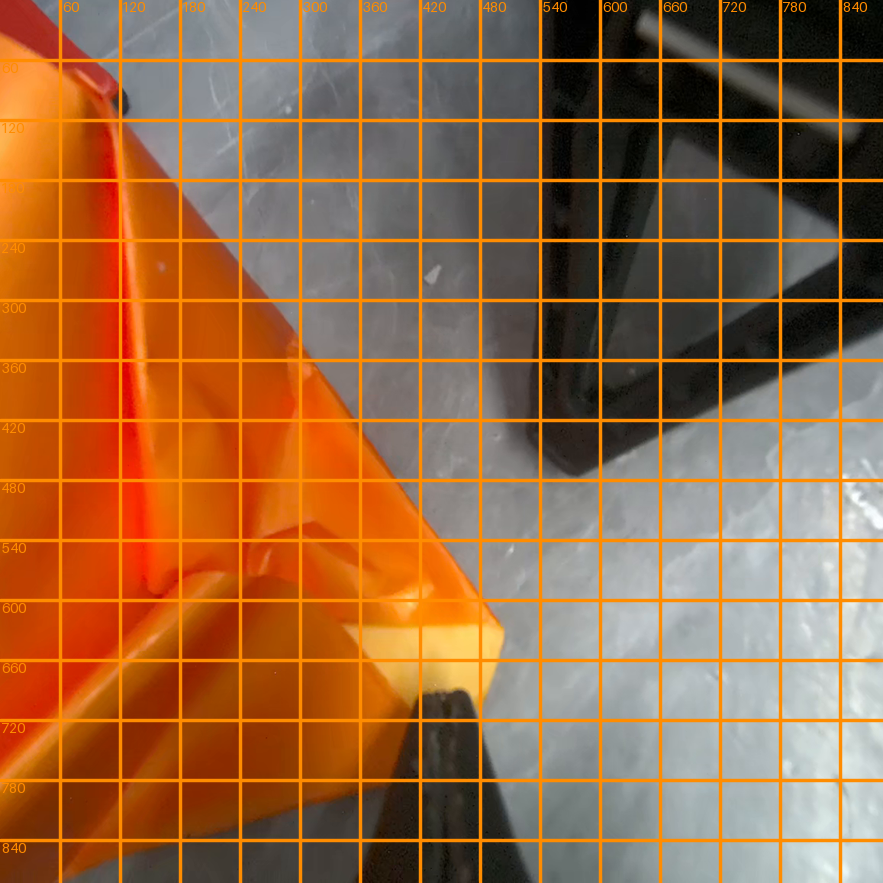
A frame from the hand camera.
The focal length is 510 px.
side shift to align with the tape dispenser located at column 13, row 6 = 142 millimetres to the left
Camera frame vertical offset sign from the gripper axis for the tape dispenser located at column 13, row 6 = up
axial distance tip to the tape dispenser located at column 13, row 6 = 152 millimetres
